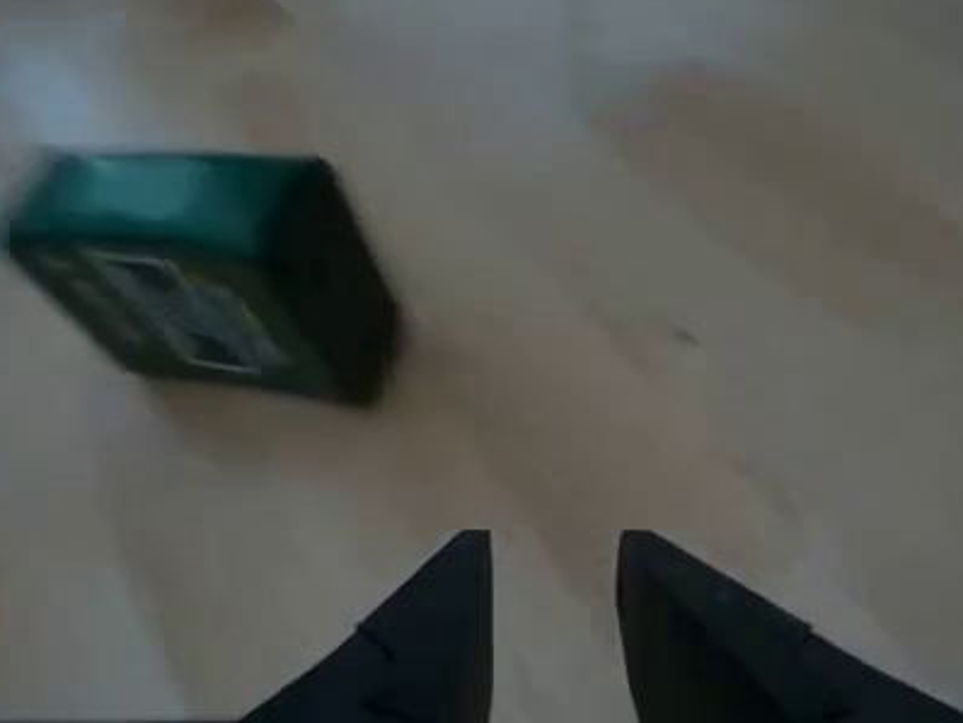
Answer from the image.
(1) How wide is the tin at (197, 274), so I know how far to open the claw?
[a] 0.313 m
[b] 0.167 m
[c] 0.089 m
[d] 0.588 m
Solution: c
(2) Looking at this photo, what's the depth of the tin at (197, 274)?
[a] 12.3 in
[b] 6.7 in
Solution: b
